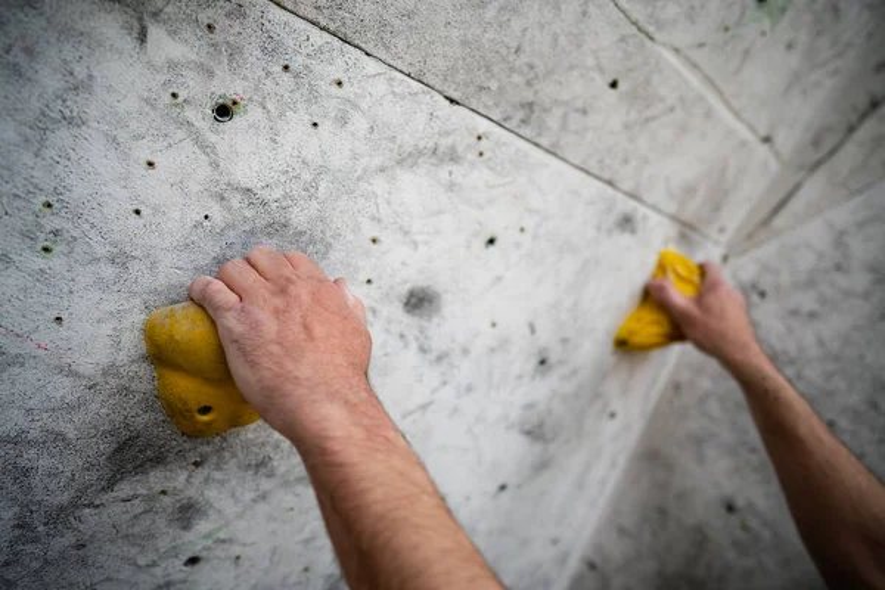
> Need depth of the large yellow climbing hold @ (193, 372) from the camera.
about 40.2cm
